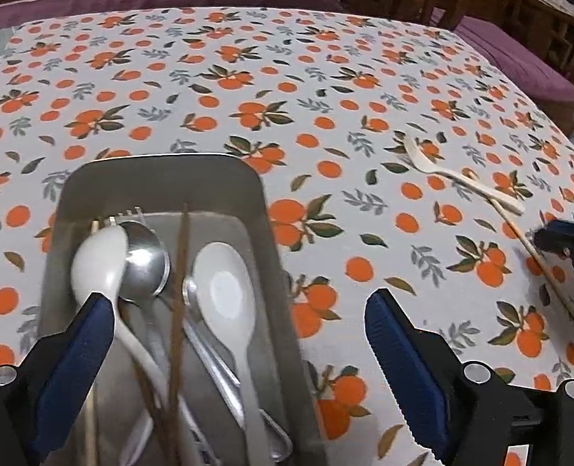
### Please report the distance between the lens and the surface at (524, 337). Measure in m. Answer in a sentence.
The picture puts the surface at (524, 337) at a depth of 0.249 m.

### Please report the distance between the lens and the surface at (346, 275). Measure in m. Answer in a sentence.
The picture puts the surface at (346, 275) at a depth of 0.263 m.

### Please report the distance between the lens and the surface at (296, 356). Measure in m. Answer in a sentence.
The picture puts the surface at (296, 356) at a depth of 0.174 m.

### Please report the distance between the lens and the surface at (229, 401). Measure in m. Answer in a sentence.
The picture puts the surface at (229, 401) at a depth of 0.190 m.

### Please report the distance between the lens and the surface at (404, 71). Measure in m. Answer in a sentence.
The picture puts the surface at (404, 71) at a depth of 0.496 m.

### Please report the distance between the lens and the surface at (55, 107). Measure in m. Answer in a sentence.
The picture puts the surface at (55, 107) at a depth of 0.329 m.

